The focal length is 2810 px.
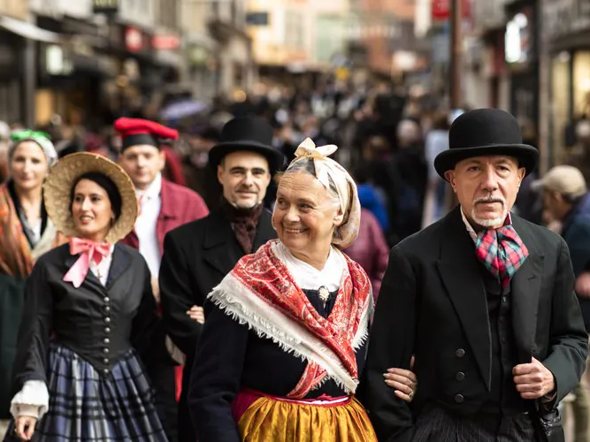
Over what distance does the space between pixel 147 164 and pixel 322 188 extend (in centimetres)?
628

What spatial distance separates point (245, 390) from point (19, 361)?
321 cm

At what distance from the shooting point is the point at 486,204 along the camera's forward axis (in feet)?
28.2

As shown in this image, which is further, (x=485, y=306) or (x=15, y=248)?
(x=15, y=248)

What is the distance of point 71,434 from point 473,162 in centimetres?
378

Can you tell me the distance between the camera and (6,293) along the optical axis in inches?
583

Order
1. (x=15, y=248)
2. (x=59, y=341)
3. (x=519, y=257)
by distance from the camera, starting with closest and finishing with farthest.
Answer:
(x=519, y=257) → (x=59, y=341) → (x=15, y=248)

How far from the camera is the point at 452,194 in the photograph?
92.3 ft

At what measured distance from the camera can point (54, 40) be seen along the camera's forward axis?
51.7m

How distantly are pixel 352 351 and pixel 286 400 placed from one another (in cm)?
30

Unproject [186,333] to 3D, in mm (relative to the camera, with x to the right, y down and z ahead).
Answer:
(-470, 488, 12152)

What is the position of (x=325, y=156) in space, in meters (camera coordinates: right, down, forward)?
(0.10, -0.21, 9.07)

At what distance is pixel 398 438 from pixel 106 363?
3.74 m

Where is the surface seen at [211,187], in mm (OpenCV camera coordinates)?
(-648, -259, 21902)

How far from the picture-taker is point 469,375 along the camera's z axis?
28.2ft

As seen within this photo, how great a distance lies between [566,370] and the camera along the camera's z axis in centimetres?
870

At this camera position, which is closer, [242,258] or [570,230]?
[242,258]

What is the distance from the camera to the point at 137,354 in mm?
12623

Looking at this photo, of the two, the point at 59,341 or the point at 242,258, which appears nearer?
the point at 242,258

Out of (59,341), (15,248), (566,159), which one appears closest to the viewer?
(59,341)

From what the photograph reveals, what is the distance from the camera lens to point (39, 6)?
55736 mm

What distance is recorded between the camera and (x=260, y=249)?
30.1 feet

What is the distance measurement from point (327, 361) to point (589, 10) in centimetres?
3496
